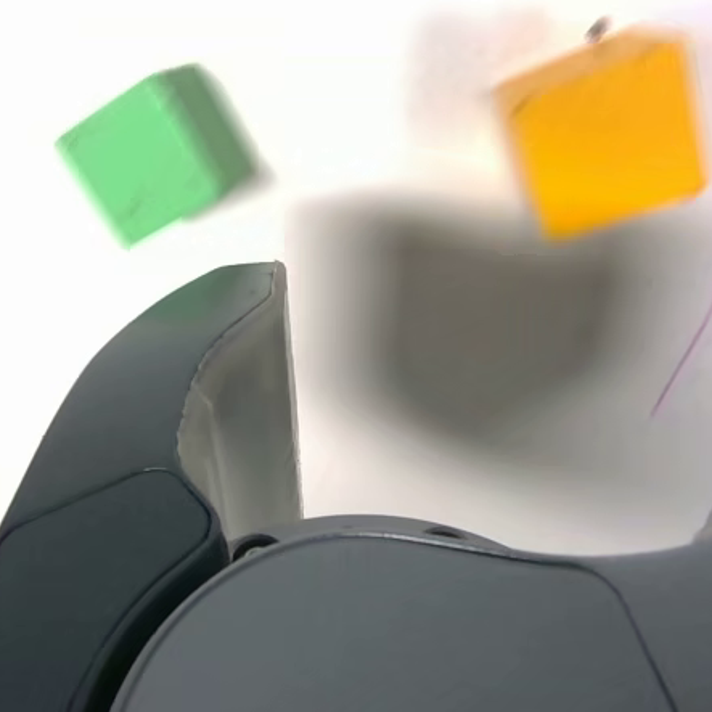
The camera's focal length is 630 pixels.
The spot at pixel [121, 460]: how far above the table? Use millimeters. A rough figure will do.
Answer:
It's 162 mm up.
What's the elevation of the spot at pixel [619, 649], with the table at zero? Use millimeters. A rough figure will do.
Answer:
Its height is 180 mm.
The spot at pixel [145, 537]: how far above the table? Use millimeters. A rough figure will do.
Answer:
Its height is 172 mm.
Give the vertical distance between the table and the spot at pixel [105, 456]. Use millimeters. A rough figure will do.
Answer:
Its height is 161 mm.
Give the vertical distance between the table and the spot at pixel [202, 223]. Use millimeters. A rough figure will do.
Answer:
It's 0 mm up.
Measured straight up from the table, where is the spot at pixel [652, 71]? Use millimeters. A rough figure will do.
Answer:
It's 41 mm up.
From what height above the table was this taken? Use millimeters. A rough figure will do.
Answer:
The camera is at 216 mm.
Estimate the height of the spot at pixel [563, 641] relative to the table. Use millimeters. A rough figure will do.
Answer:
It's 179 mm up.
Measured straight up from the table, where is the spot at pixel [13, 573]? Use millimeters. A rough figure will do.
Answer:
Its height is 177 mm.
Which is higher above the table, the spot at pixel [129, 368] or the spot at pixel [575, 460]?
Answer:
The spot at pixel [129, 368] is higher.
